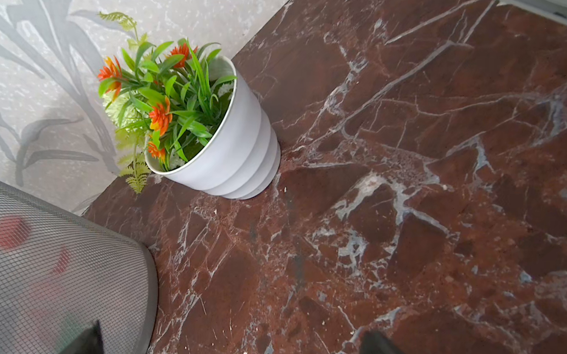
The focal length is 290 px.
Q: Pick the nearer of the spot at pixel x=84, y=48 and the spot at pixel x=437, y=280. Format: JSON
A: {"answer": "spot at pixel x=437, y=280"}
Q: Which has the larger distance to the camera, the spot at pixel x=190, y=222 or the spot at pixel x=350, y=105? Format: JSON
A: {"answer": "spot at pixel x=190, y=222"}
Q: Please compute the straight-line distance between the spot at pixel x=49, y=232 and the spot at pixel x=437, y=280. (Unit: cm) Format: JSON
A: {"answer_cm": 35.9}
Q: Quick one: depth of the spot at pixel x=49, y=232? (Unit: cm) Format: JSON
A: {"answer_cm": 26.6}
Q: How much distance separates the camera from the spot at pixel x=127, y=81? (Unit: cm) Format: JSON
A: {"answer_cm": 19.8}
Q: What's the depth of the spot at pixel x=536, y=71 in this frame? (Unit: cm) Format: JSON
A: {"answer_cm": 25.9}
